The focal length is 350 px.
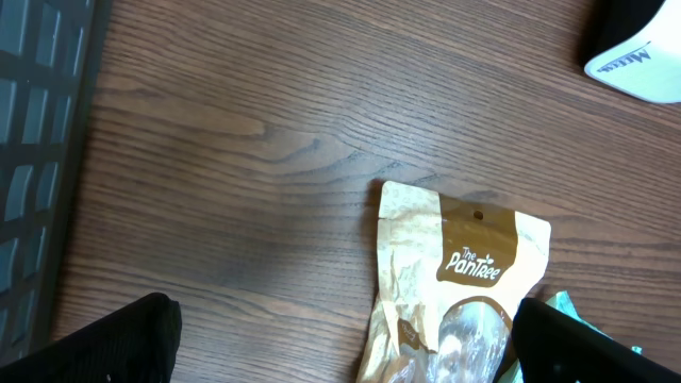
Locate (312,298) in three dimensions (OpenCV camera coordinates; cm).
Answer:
(-2.3, 8.0, 26.2)

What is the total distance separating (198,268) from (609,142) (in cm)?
34.0

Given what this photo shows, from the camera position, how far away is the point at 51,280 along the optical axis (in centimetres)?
21.9

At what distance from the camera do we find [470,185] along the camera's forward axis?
27.0cm

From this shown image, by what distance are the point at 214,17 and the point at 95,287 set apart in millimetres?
204

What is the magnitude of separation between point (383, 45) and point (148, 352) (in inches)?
9.19

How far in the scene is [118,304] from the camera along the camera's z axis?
9.54 inches

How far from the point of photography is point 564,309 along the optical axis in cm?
26.8

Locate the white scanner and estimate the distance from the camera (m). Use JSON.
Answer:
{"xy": [638, 53], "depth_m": 0.231}

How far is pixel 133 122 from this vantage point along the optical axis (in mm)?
231

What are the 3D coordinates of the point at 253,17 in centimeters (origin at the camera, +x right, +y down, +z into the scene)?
(-6.0, -12.0, 23.5)

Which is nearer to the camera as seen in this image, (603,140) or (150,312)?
(150,312)

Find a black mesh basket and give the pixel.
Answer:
(31, 160)

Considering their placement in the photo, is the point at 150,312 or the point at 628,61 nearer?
the point at 150,312

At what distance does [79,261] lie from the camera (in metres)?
0.235

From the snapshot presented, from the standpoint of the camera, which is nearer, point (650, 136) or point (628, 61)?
point (628, 61)

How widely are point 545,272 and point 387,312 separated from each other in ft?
0.473

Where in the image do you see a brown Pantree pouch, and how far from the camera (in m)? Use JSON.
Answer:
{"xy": [452, 287], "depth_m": 0.240}

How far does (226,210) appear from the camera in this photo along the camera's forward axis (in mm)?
246

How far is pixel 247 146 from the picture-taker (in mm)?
243
